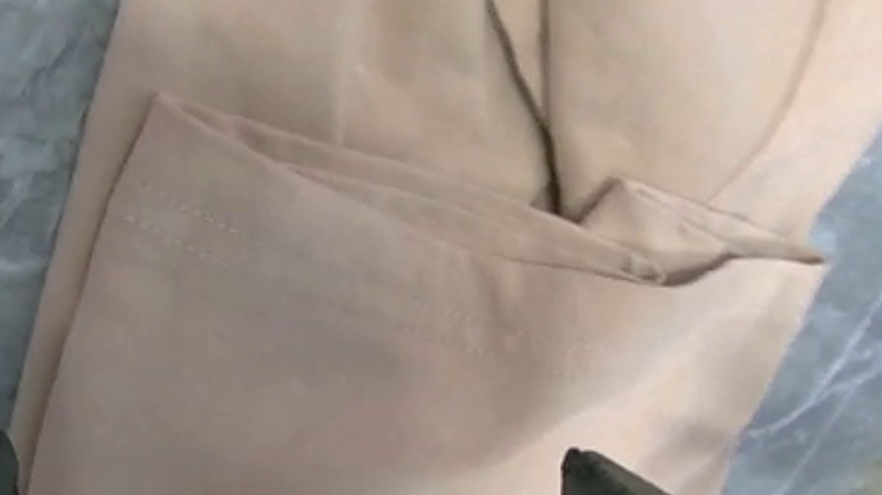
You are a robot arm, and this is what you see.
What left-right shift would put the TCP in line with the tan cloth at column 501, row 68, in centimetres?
Right 4.5 cm
